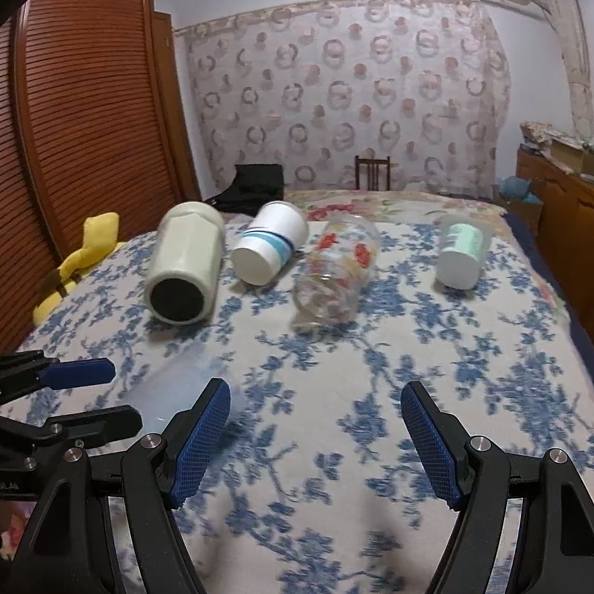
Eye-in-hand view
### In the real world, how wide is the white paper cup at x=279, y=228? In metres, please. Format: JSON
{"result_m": 0.057}

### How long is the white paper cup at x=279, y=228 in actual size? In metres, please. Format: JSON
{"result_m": 0.104}

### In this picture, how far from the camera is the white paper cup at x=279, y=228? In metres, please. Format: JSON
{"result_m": 0.306}

